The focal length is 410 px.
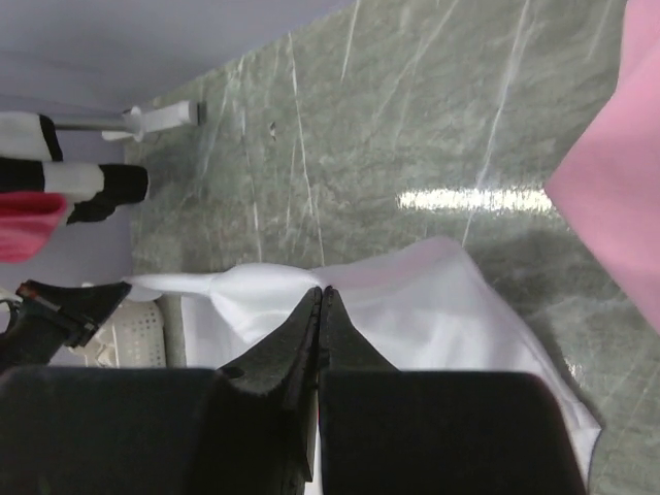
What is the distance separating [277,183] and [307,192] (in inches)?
1.99

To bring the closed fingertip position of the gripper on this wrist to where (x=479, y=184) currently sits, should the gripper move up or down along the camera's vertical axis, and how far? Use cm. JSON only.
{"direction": "up", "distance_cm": 5.9}

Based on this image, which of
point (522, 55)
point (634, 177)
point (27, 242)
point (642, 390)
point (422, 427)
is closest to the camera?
point (422, 427)

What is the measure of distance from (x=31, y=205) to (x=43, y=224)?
39 millimetres

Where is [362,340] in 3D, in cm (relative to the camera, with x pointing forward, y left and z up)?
(9.3, -0.6, -2.2)

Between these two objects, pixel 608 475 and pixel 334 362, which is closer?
pixel 334 362

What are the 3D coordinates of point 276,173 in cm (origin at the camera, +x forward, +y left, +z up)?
(43.0, 6.5, 7.6)

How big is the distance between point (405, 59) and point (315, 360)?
0.273 metres

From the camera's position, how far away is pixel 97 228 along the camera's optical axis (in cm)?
81.0

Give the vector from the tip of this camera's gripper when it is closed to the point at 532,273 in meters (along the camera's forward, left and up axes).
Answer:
(0.100, -0.125, 0.001)

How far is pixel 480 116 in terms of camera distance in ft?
0.865

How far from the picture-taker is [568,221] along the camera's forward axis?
19.5cm

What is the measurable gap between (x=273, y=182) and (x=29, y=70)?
36.0 cm

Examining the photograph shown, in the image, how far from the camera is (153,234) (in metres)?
0.710

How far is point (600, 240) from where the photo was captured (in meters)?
0.178

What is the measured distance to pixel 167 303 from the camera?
2.269 ft

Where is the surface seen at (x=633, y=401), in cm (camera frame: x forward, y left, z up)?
(21.7, -16.0, -8.5)

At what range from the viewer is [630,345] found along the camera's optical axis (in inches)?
8.49

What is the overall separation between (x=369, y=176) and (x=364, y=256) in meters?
0.068

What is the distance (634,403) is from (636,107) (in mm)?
158

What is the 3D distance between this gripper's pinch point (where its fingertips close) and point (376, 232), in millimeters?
194

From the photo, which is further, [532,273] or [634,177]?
[532,273]

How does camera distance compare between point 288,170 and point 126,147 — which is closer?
point 288,170

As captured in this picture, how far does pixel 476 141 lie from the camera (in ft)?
0.875

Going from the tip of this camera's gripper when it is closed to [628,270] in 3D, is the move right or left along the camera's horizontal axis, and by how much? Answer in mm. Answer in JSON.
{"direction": "right", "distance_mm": 127}

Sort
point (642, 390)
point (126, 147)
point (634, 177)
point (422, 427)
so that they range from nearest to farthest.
point (422, 427) < point (634, 177) < point (642, 390) < point (126, 147)

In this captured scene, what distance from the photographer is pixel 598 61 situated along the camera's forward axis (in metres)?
0.214
